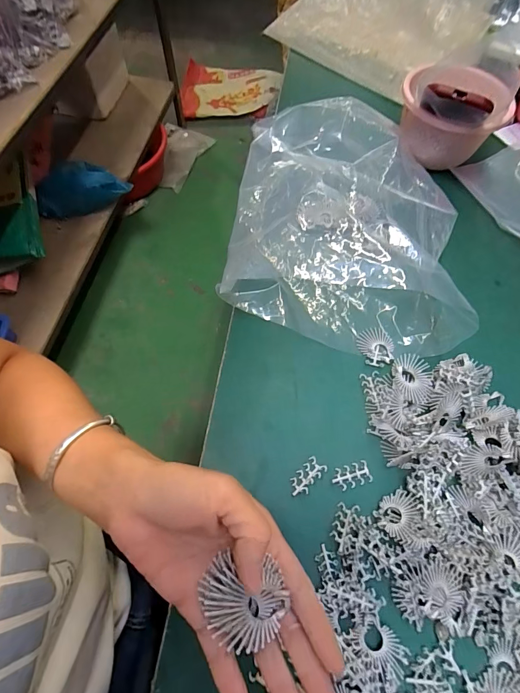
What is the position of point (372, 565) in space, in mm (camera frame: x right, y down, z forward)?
(97, 189, 315)

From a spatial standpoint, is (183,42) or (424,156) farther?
(183,42)

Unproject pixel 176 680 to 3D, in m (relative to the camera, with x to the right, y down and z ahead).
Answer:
(-0.063, 0.254, 0.278)

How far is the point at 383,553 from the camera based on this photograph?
306 millimetres

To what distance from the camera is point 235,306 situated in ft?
1.319

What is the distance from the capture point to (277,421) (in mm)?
373

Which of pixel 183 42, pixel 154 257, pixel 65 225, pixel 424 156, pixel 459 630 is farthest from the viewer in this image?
pixel 183 42

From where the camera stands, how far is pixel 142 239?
139.6cm

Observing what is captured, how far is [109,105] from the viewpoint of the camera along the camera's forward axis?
4.488ft

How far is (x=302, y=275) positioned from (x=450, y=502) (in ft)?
0.940

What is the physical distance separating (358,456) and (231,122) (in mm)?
1711

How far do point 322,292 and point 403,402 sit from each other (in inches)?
6.37

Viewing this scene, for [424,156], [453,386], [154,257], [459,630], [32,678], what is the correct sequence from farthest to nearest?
[154,257] → [424,156] → [453,386] → [459,630] → [32,678]

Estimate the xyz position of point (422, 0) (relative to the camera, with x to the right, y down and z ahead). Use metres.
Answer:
(0.300, -0.639, 0.675)

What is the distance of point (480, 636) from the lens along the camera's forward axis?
0.968 ft

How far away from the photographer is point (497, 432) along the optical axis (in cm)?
34.4

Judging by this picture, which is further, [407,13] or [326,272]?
[407,13]

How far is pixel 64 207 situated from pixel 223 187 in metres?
0.605

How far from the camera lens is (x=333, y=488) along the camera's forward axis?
343mm

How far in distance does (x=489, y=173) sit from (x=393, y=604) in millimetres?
582

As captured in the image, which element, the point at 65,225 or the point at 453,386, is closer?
the point at 453,386

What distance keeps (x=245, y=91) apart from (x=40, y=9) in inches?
38.88

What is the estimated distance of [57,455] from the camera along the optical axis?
0.236 meters
